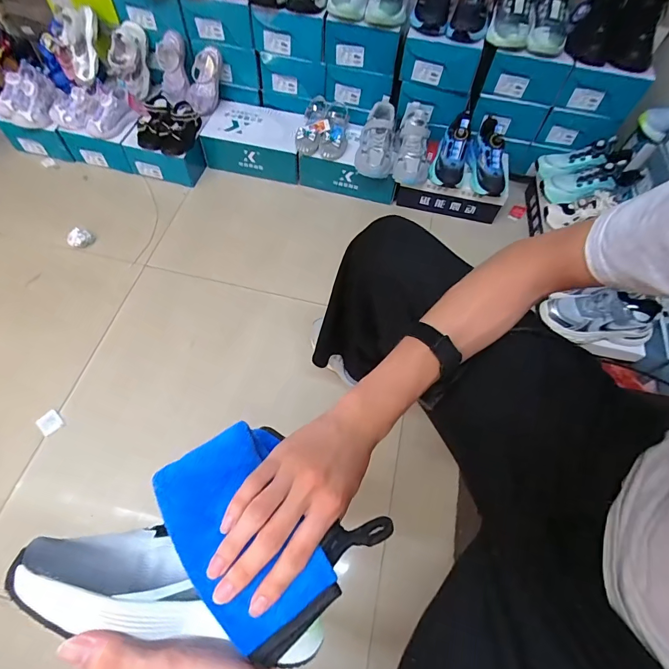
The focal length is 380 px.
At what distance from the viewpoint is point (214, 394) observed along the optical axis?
988 mm

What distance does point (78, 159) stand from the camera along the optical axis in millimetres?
1315

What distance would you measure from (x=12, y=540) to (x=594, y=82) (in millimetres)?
1713

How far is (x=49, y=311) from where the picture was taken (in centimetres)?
102.0

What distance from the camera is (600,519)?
1.338ft

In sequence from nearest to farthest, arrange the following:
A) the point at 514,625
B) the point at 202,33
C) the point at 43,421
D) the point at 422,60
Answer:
the point at 514,625, the point at 43,421, the point at 422,60, the point at 202,33

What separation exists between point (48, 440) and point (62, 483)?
0.118m

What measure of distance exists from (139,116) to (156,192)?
0.737 feet

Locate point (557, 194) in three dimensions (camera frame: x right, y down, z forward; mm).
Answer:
(649, -406, 1115)

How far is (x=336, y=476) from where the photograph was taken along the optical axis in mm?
311

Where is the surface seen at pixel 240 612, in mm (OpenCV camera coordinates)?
(-68, 202, 279)

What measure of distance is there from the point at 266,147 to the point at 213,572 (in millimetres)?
1216

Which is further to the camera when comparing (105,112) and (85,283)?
(105,112)

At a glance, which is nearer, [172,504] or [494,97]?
[172,504]

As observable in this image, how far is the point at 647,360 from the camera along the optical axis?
3.021 feet

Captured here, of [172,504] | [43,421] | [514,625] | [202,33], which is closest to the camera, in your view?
[172,504]

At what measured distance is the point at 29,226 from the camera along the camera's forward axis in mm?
1190

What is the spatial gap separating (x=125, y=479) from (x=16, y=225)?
90.7 centimetres

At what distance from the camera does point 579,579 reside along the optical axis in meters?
0.388

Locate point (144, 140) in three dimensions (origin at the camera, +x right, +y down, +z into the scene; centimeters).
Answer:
(-59.1, -60.3, 119.0)

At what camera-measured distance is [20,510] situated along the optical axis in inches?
29.98

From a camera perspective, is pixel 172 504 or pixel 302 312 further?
pixel 302 312

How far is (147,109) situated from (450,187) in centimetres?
98.1
